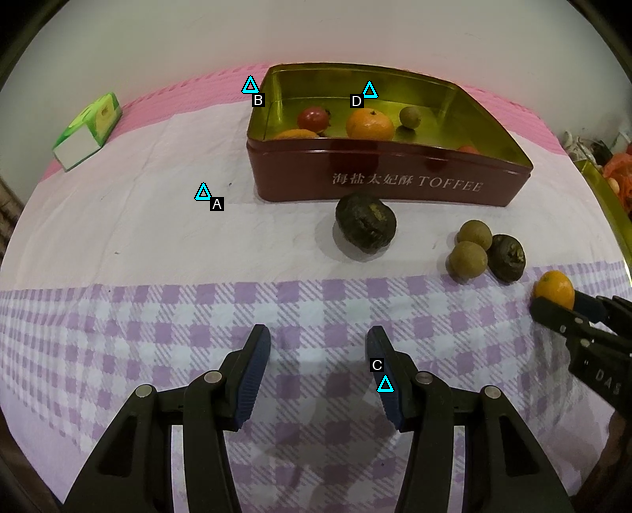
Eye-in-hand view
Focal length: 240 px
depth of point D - 9.2 in.
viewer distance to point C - 3.4 in.
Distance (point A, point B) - 9.1 in.
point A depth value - 6.8 in.
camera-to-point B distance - 10.8 in.
